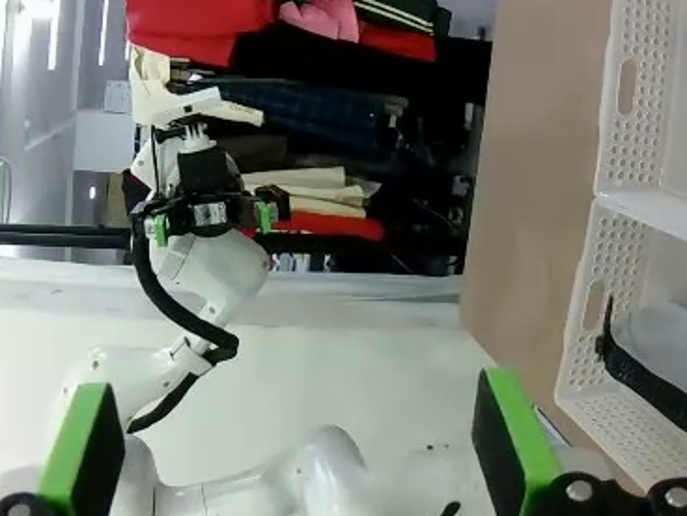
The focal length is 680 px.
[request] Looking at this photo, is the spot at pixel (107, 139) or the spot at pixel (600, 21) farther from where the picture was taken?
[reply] spot at pixel (107, 139)
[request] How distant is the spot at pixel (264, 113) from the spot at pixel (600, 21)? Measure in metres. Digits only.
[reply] 1.31
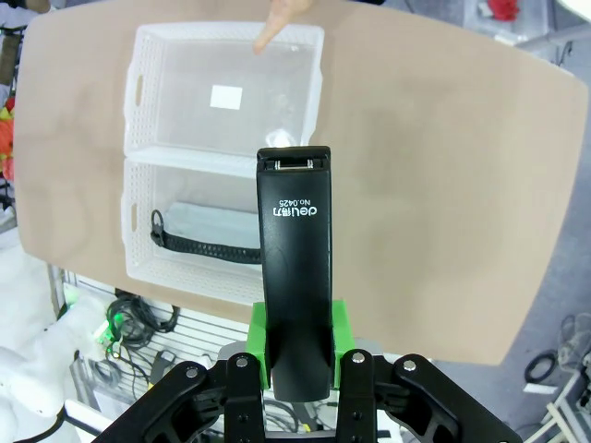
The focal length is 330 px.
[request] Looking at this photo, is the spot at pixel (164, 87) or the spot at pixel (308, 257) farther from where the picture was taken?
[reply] spot at pixel (164, 87)
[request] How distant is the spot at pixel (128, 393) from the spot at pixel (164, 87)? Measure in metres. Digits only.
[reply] 0.96
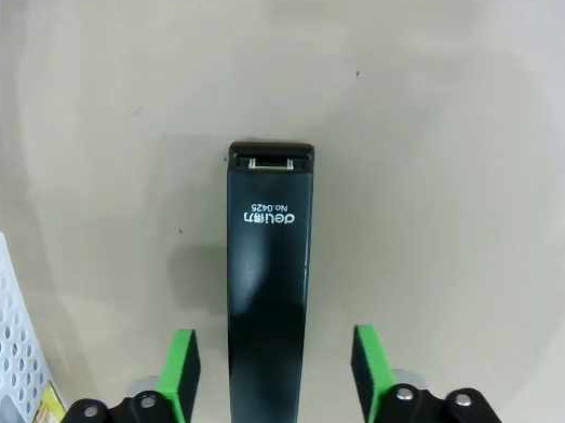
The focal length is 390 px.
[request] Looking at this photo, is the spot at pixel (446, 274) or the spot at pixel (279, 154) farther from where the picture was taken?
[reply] spot at pixel (446, 274)
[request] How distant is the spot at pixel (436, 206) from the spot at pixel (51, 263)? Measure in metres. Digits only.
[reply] 0.19
